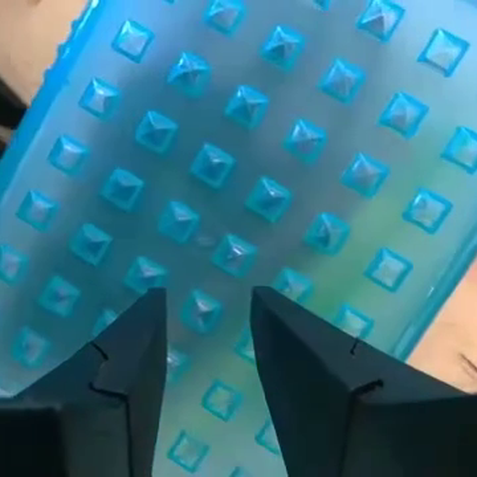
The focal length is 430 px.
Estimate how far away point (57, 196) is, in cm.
11.8
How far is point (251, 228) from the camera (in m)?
0.112
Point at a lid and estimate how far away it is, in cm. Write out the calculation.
Pixel: (260, 146)
Edges: (38, 93), (444, 300)
Size in the image = √((444 − 38)² + (300 − 93)²) = 456 px
Actual size ≈ 11.9 cm
Distance from the camera = focal length × actual size ÷ size in the image = 430 × 11.9 ÷ 456 = 11.2 cm
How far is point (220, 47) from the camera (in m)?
0.108
